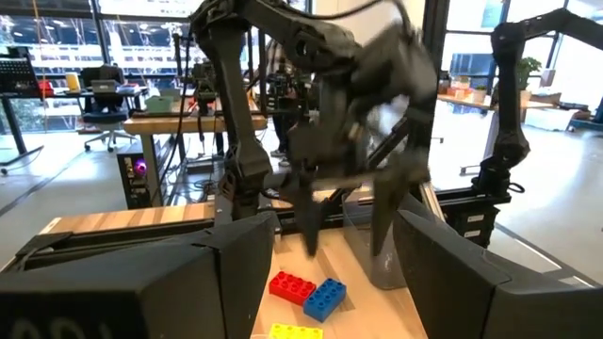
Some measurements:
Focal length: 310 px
Is moving up or moving down in the wrist cam view what aims the gripper at the red block near x=289, y=286?
Down.
To aim straight at the blue block near x=325, y=299, how far up or down in the tool frame should the gripper travel?
Down 0.254 metres.
What advance is still needed to bring the fingertips level with the blue block near x=325, y=299?
~0.239 metres.
Should the jaws be shifted right to match up with the red block near x=289, y=286?
No.
Need depth of the red block near x=289, y=286 from the camera.
~0.450 metres.
